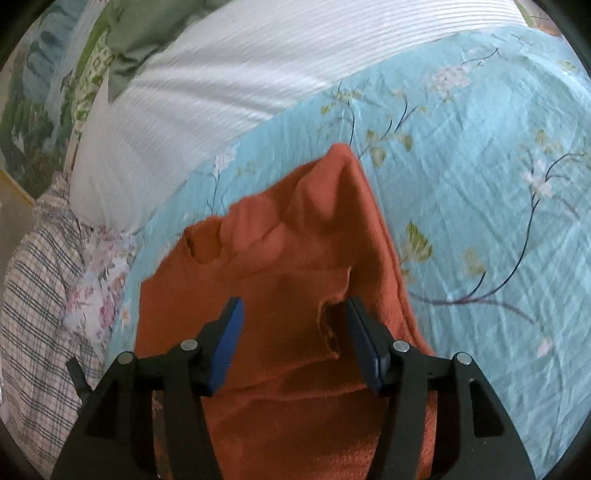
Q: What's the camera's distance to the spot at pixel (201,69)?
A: 29.7 cm
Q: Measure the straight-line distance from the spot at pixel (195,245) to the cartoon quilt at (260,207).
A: I can't tell, because I don't see any cartoon quilt.
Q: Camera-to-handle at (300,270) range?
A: I can't answer that: there isn't a handle in the photo.
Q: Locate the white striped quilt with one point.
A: (221,92)
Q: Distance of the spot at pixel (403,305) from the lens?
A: 12.0 cm
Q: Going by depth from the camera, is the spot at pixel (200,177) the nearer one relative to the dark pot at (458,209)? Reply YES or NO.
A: I don't see the dark pot anywhere in the frame.
